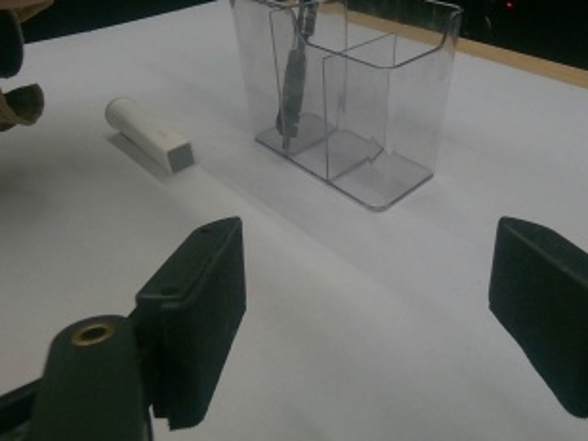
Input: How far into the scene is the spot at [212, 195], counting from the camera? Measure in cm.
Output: The camera is 26.6 cm from the spot at [212, 195].
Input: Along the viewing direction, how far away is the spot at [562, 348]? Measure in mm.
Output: That's 72 mm.
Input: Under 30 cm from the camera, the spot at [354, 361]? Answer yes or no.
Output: yes
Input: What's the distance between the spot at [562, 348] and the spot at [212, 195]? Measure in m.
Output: About 0.222 m, straight-line.
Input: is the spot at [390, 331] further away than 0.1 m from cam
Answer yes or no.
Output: yes
